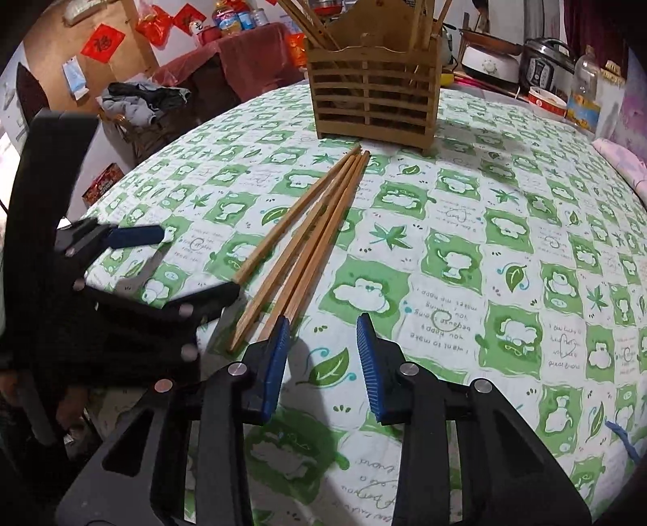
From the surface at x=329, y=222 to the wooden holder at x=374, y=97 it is 0.157 m.
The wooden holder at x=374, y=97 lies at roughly 0.220 m from the camera.
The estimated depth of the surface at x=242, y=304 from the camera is 0.146 m.
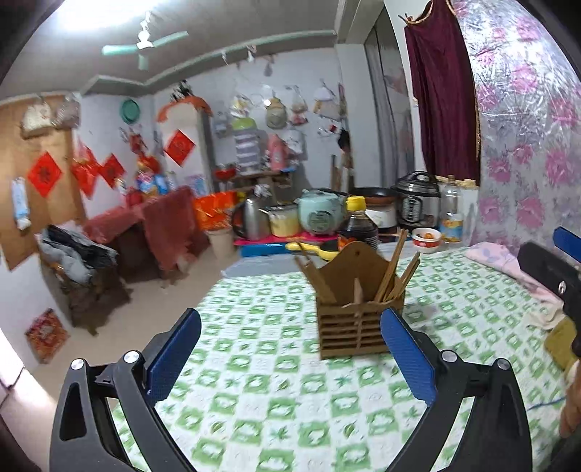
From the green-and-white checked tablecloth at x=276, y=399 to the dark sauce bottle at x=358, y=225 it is 0.319 m.
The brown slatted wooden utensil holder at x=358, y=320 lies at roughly 0.333 m from the camera.
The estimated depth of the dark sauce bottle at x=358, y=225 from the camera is 0.375 m.
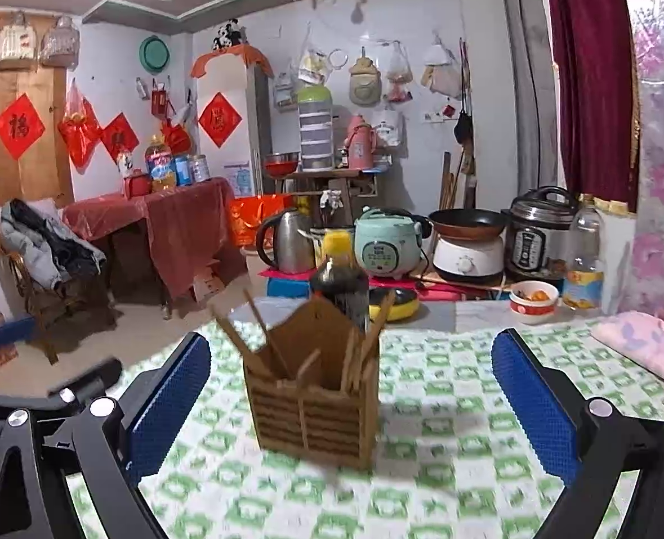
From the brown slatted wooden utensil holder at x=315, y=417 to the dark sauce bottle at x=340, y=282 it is 0.160 m.
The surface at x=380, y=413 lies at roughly 0.473 m from the camera.
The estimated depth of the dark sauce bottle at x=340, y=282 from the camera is 0.406 m.
